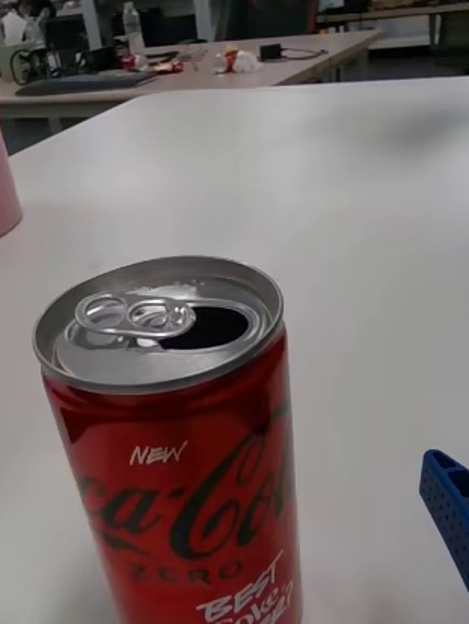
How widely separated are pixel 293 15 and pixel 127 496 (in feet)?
10.474

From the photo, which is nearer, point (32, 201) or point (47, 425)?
point (47, 425)

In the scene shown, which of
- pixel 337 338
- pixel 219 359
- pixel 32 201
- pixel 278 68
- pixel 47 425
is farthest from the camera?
pixel 278 68

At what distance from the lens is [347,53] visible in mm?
1870

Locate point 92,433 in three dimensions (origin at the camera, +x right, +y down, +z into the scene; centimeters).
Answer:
(-2.7, 2.3, 11.1)

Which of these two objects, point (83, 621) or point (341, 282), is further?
point (341, 282)

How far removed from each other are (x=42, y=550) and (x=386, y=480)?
0.401 feet

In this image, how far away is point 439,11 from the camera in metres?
3.102

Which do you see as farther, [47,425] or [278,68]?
[278,68]

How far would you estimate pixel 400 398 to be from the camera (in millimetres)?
252

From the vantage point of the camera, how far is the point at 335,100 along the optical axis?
785mm

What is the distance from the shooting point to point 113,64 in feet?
6.884

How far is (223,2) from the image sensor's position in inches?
255.63

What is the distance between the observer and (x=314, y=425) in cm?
24.2

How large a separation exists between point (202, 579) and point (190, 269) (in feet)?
0.227

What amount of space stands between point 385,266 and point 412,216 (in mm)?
80

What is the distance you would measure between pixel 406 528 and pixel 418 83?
0.762 meters

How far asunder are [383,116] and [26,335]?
0.505 m

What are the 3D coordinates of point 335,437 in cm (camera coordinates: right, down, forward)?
(3.9, 4.9, 23.5)

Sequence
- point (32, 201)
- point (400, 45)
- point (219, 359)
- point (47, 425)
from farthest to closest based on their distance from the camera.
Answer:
1. point (400, 45)
2. point (32, 201)
3. point (47, 425)
4. point (219, 359)

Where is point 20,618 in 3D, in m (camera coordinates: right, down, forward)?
(-0.065, 0.094, 0.177)

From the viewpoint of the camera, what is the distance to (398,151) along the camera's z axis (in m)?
0.553

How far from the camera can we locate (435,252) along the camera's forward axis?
369mm
